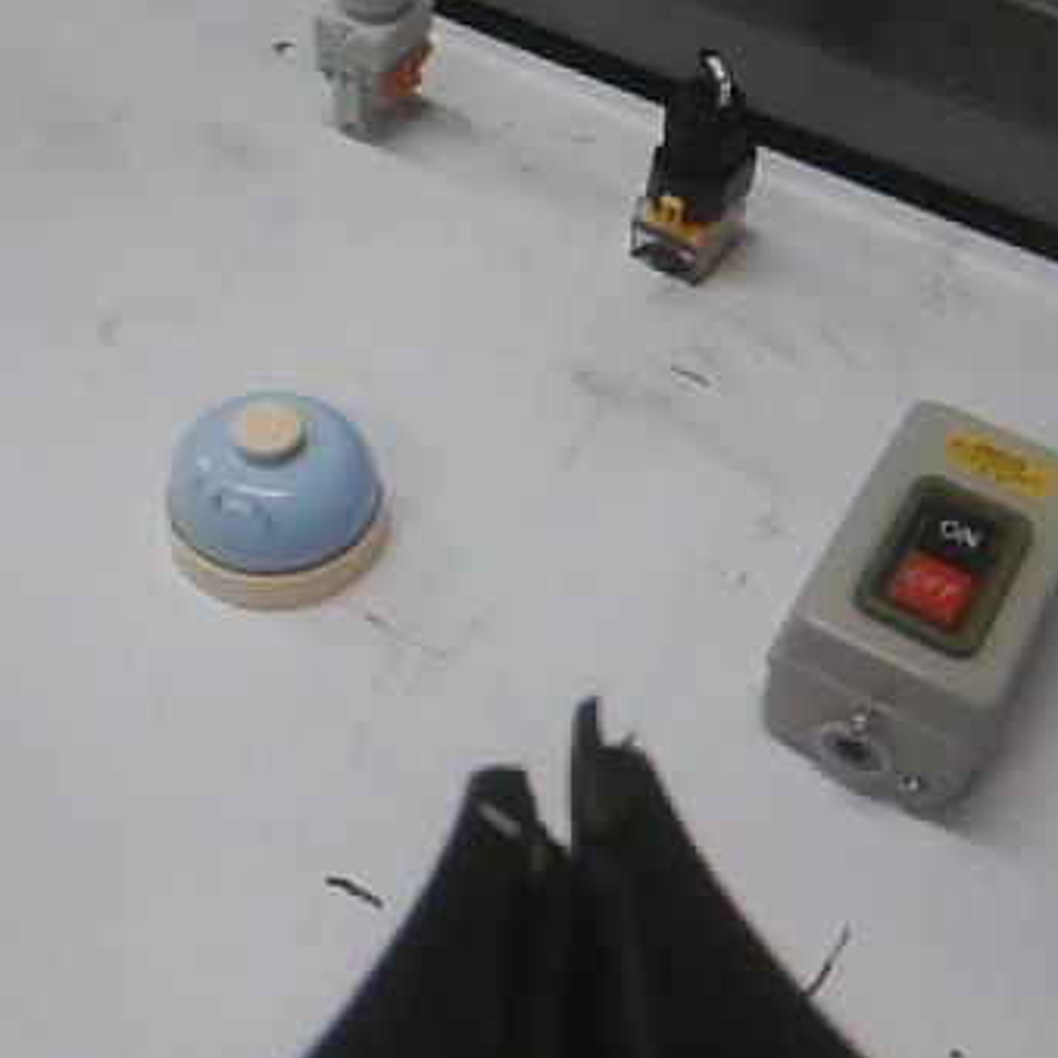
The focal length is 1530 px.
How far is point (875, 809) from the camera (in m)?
0.402
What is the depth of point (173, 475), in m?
0.431
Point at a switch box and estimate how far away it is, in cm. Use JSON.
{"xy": [909, 635], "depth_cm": 37.7}
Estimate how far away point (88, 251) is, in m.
0.527
